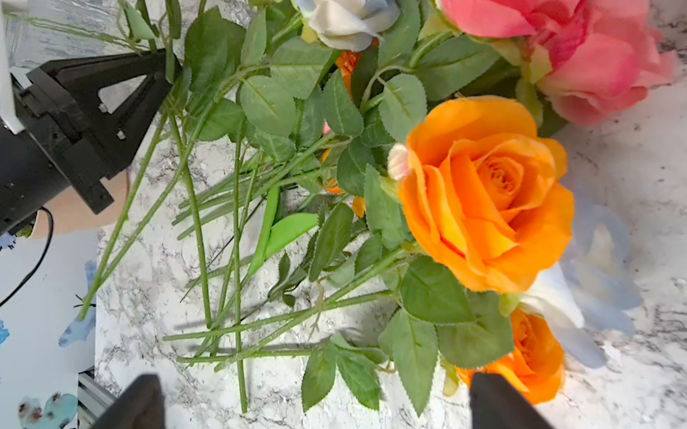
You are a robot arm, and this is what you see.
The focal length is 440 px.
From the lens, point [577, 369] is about 26 cm away.
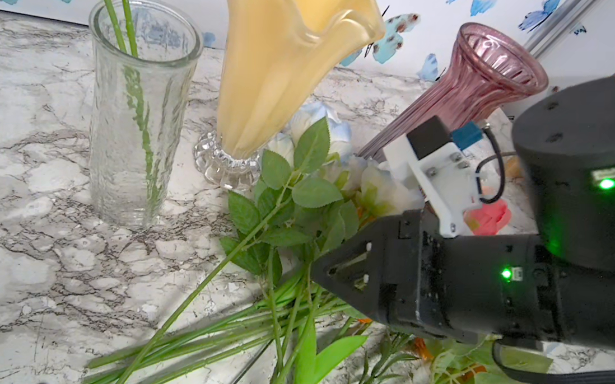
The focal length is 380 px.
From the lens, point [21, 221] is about 31 cm away.
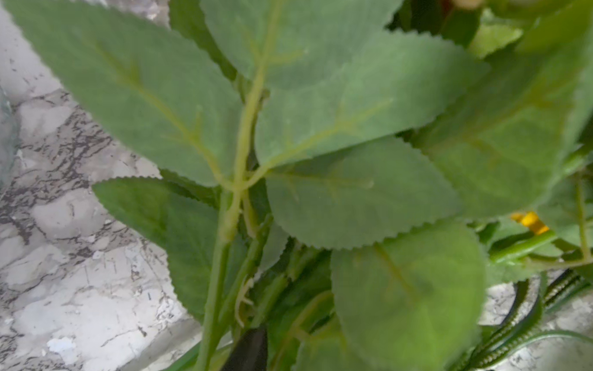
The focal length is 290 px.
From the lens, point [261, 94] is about 7 cm away.
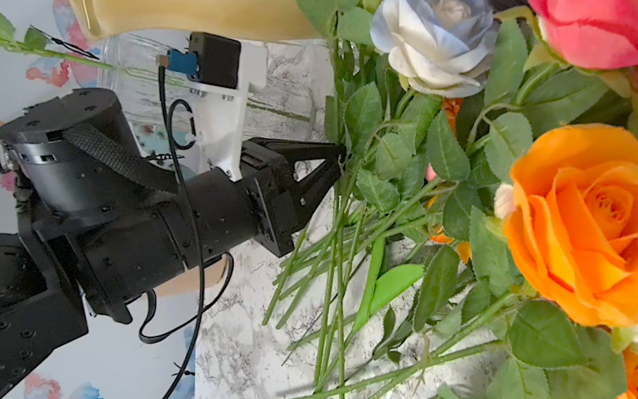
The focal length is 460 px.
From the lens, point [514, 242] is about 18 cm away.
